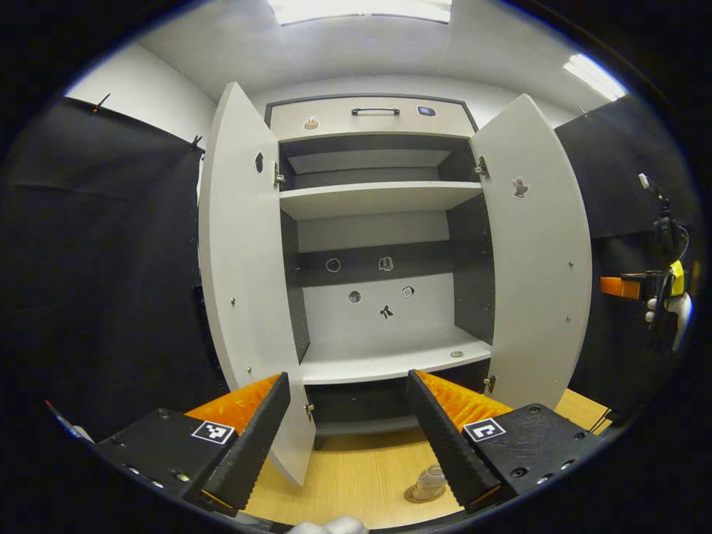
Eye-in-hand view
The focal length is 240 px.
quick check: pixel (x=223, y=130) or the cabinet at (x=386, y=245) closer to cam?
Pixel (x=223, y=130)
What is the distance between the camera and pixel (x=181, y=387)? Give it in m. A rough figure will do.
About 0.65 metres
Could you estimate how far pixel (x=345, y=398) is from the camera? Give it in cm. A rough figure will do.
About 59 centimetres
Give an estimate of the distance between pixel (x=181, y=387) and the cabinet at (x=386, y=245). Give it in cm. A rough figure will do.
About 102 centimetres
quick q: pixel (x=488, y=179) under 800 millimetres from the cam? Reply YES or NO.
YES
